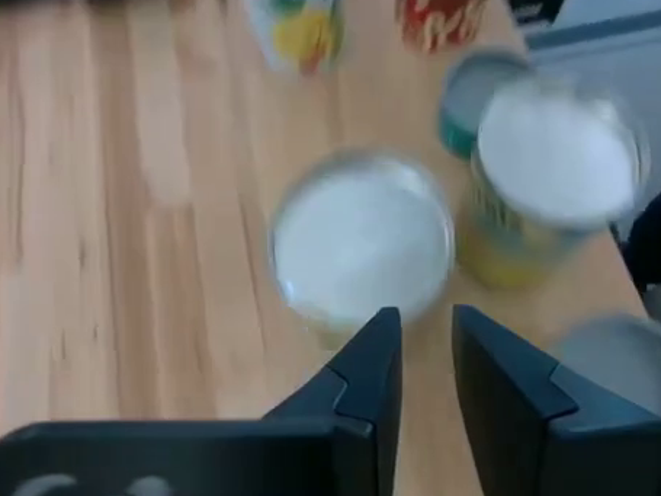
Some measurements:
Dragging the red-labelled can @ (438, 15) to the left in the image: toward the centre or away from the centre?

toward the centre

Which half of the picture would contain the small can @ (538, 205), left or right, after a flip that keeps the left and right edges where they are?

right

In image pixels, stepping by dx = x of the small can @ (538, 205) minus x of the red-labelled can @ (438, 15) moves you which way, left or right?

right

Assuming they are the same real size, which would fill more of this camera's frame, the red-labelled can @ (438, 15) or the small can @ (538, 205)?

the small can

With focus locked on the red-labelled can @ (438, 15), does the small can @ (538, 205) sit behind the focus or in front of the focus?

in front of the focus

